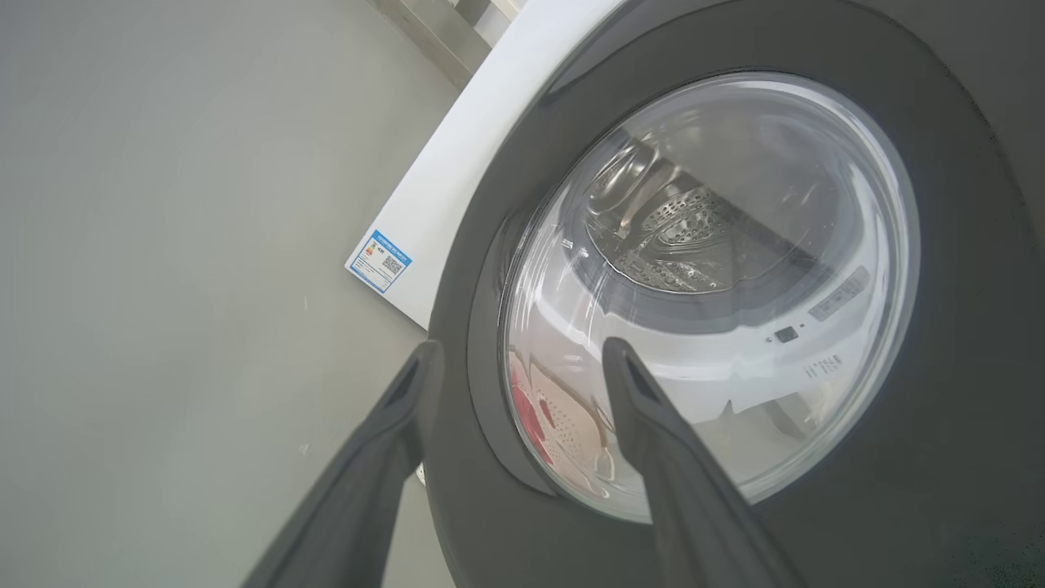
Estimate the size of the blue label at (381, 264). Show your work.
Physical size ≈ 6.8 cm
Opposite edges: (362, 248), (396, 278)
Size in the image = √((396 − 362)² + (278 − 248)²) = 45 px
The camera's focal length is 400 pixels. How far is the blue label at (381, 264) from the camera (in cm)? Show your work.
Distance from the camera = focal length × physical size / size in the image = 400 × 6.8 / 45 = 60.4 cm
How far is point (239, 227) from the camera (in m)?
0.579
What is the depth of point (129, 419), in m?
0.425
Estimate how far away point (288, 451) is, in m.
0.520
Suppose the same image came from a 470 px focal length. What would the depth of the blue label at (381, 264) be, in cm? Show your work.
Distance from the camera = focal length × physical size / size in the image = 470 × 6.8 / 45 = 71.0 cm
